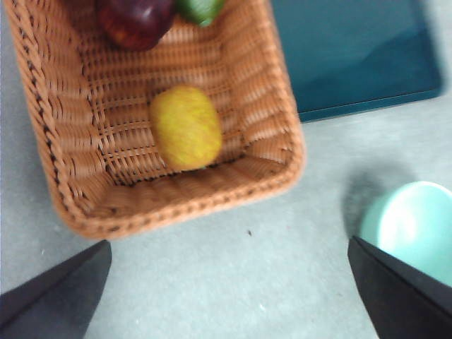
Input: Work out how far the gripper fingertips are from the green fruit at pixel (200, 12).
Output: Something like 22.7 cm.
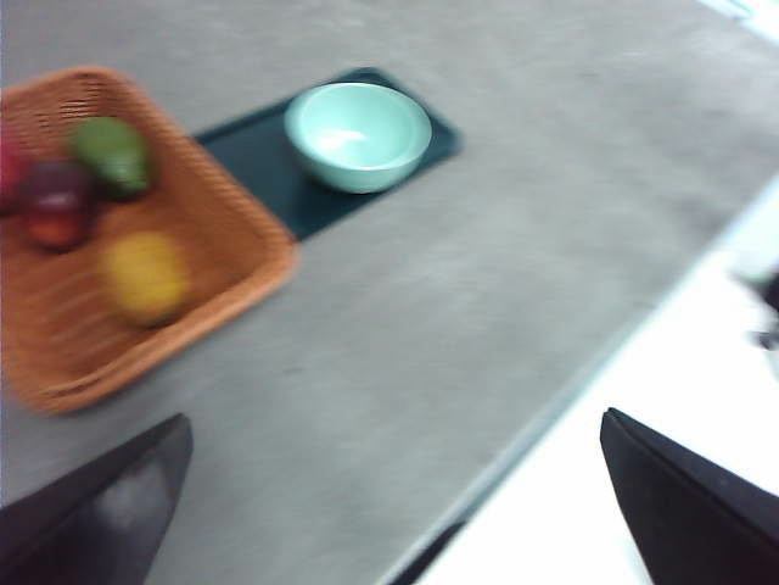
Input: Work out how far the gripper fingertips are from the wicker basket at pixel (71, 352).
Output: Something like 35.5 cm.
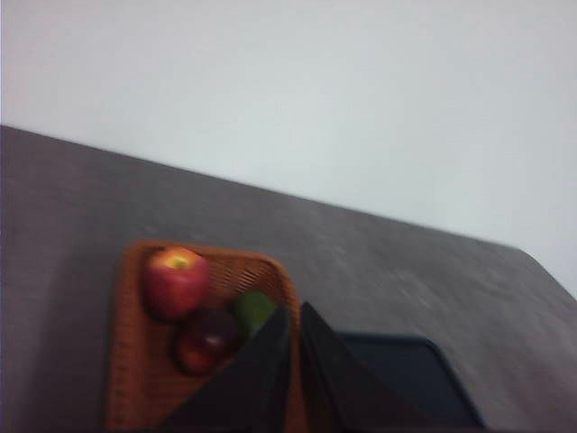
Input: Work out how far the gripper fingertips are from the green fruit.
Output: Something like 33.0 cm.
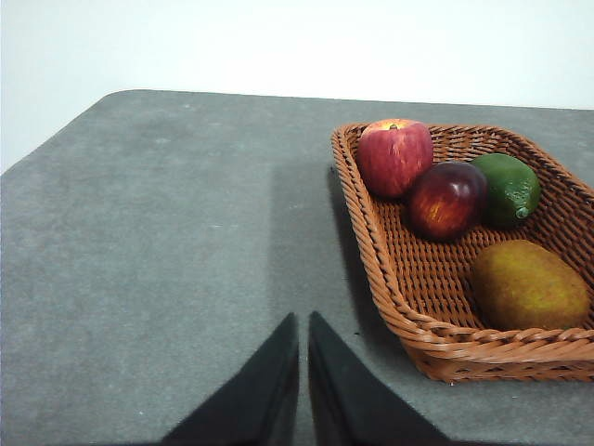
Input: Work out how far the gripper fingertips are from the green fruit at pixel (514, 186).
Output: Something like 28.4 cm.
